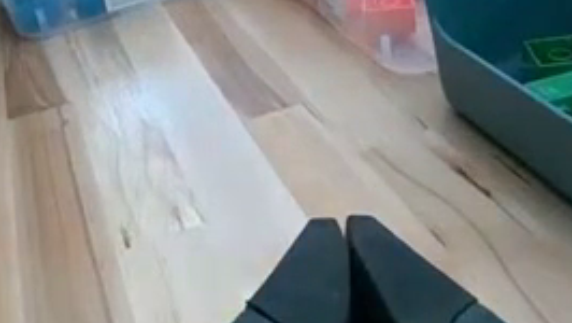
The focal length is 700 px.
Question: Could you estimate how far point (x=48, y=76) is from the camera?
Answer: Approximately 453 millimeters.

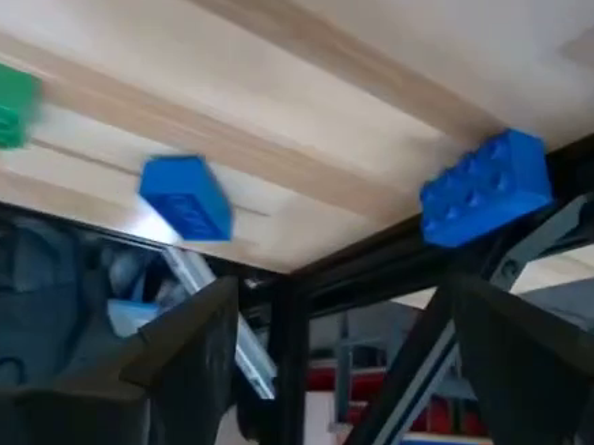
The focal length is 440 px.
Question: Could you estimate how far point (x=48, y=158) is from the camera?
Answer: Approximately 251 millimeters.

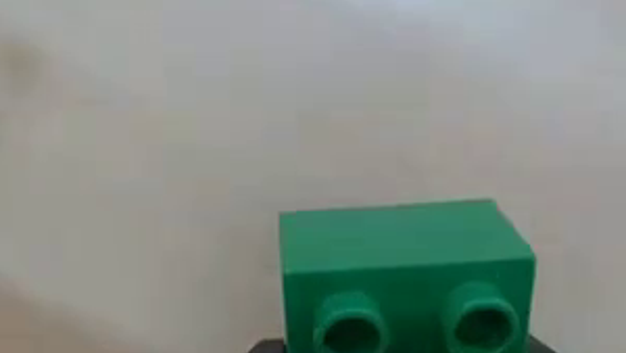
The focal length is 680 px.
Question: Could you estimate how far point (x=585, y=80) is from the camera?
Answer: Approximately 144 millimeters.

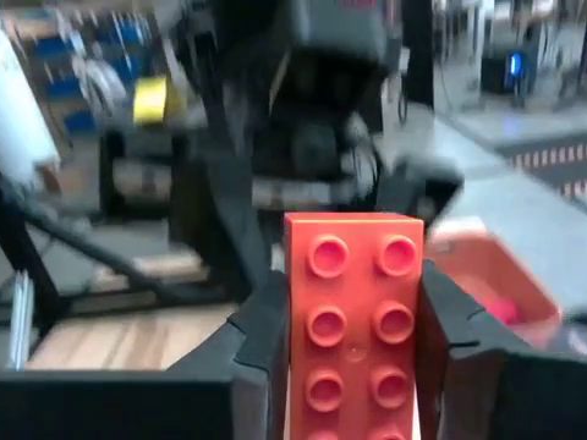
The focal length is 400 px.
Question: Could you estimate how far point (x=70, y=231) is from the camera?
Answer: Approximately 596 millimeters.

